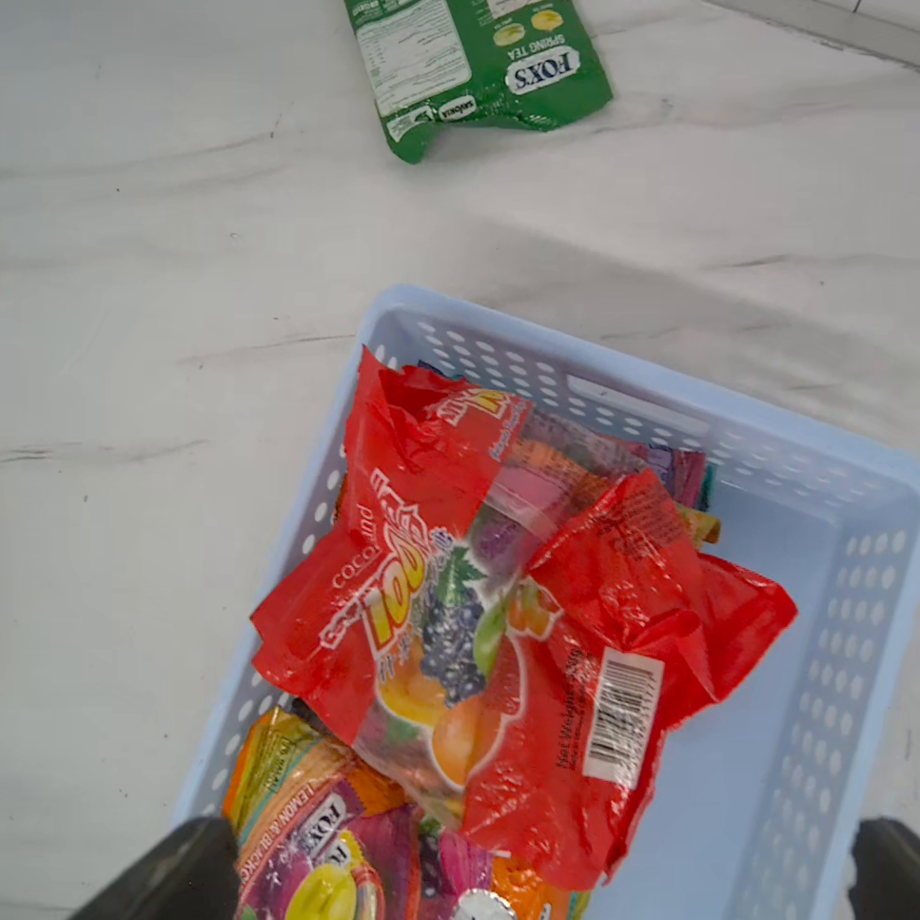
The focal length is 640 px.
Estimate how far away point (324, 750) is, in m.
0.29
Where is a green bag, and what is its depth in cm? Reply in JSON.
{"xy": [470, 34], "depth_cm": 37.4}
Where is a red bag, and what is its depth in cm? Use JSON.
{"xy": [483, 689], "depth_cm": 22.3}
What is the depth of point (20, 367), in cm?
39.3
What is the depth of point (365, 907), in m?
0.27
